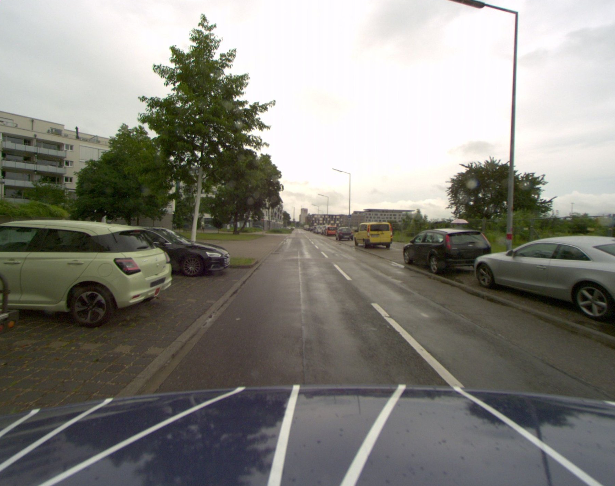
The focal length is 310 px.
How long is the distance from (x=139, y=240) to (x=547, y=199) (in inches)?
2073

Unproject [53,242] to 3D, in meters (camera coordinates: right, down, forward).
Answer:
(-3.75, -0.01, 4.46)

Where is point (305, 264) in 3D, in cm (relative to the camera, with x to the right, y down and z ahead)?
(-11, 91, 1349)

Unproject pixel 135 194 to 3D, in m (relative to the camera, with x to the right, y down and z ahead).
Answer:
(-23.53, -6.64, 41.36)

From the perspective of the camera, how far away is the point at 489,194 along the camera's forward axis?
4217 centimetres

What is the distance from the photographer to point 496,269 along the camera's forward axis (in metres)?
7.81

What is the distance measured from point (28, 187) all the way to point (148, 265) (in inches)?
2325

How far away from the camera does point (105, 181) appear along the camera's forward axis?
35727mm

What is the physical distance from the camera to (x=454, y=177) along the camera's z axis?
158 feet

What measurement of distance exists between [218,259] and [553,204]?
46.7 meters

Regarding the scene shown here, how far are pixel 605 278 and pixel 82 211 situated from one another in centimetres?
4717

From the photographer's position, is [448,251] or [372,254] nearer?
[448,251]

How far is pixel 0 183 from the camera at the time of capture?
4374 centimetres

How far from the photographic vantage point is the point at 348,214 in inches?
1580

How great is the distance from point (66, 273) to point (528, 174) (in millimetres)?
54624

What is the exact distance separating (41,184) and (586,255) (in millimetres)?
60140

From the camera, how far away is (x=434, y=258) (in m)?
11.4

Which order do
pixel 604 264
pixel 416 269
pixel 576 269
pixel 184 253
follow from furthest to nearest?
pixel 416 269, pixel 184 253, pixel 576 269, pixel 604 264

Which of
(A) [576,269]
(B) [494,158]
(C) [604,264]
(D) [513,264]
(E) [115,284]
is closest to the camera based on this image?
(E) [115,284]

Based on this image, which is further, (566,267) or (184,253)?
(184,253)

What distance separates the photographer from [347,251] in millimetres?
21206

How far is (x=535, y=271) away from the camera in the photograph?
22.0 ft
